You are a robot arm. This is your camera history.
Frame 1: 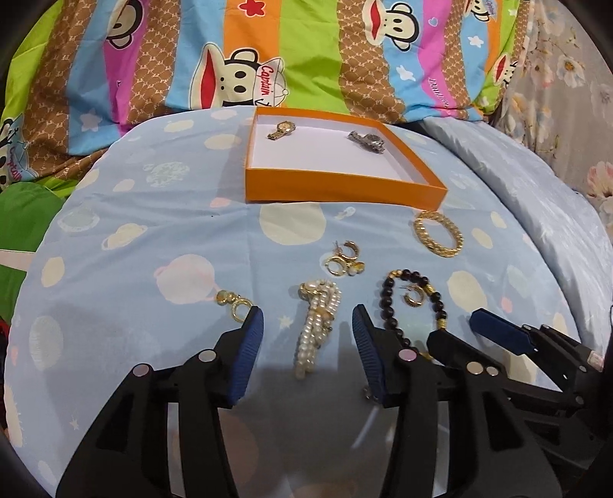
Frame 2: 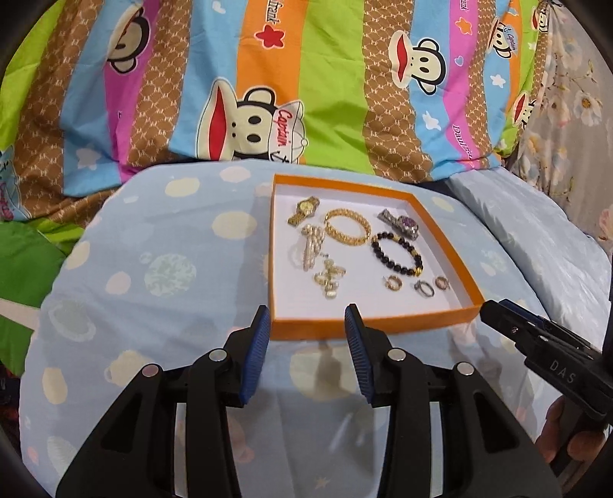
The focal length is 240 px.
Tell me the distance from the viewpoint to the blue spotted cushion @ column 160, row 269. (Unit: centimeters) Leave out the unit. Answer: 19.1
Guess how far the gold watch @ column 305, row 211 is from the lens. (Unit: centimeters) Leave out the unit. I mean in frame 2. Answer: 28.0
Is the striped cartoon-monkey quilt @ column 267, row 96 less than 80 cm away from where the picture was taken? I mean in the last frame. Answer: Yes
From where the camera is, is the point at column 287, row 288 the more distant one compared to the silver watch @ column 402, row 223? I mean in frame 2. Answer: No
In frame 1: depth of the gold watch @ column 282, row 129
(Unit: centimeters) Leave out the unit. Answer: 30.5
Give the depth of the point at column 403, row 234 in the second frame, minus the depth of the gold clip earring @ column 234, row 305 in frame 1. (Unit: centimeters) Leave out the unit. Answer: 15.5
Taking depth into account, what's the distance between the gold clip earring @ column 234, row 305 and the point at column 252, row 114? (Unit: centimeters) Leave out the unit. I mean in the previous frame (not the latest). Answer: 34.9
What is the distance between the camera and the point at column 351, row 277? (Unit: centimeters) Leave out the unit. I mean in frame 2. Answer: 22.6
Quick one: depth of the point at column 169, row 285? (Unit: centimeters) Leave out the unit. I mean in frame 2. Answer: 18.1
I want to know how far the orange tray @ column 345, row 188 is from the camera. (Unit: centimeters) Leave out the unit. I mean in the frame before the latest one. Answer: 20.2
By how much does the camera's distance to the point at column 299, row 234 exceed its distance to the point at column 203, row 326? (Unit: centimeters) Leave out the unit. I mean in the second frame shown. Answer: 9.6
